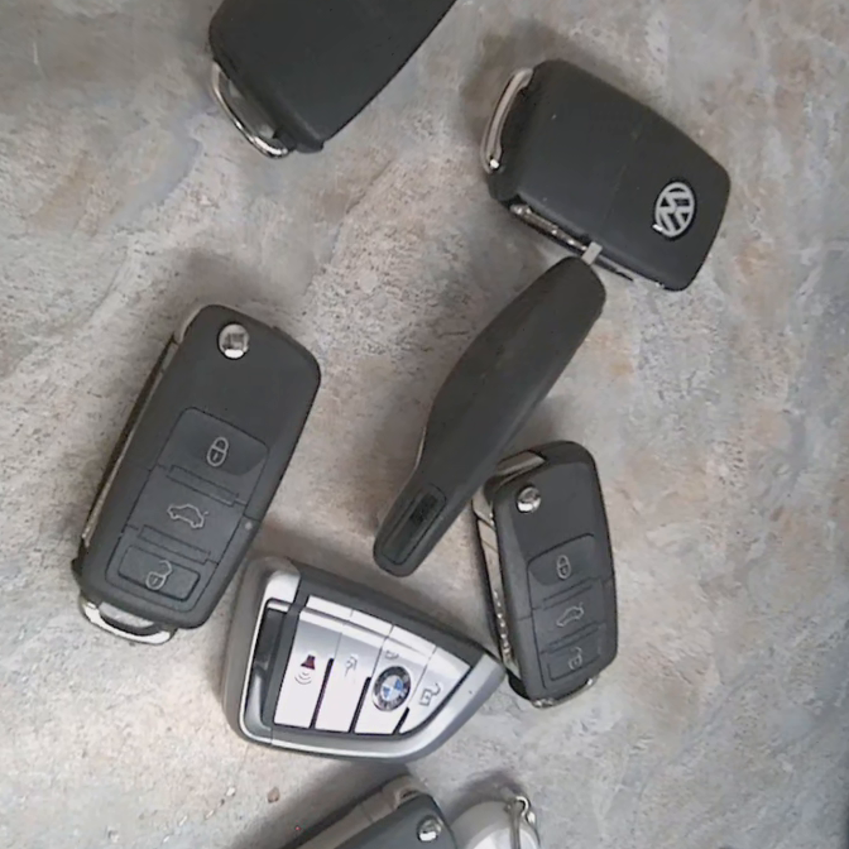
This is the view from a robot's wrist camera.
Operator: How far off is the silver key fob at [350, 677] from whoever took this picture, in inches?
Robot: ~7.9 in.
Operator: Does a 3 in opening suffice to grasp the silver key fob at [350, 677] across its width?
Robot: Yes.
